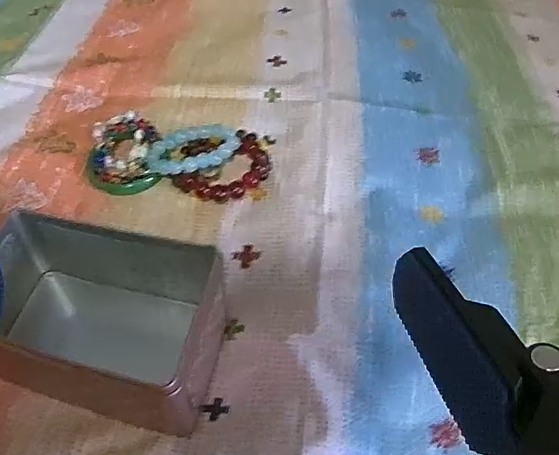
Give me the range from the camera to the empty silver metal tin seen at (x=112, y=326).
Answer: Seen from the camera, the empty silver metal tin seen at (x=112, y=326) lies at a depth of 30.6 cm.
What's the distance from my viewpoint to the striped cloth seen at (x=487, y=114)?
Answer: By my estimate, the striped cloth seen at (x=487, y=114) is 44.6 cm from the camera.
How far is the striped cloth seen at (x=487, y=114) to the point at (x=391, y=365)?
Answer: Going straight from the striped cloth seen at (x=487, y=114) to the point at (x=391, y=365) covers 27.8 cm.
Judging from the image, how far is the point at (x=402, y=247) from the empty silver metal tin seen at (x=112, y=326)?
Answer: The 3D distance between the point at (x=402, y=247) and the empty silver metal tin seen at (x=112, y=326) comes to 20.9 cm.
